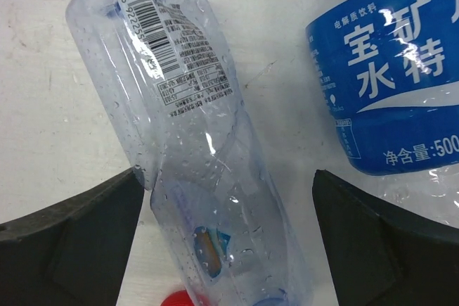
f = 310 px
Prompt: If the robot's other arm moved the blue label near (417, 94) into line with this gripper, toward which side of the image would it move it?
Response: left

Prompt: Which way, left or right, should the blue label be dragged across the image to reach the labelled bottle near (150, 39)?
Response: left

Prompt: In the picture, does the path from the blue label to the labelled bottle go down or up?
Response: up

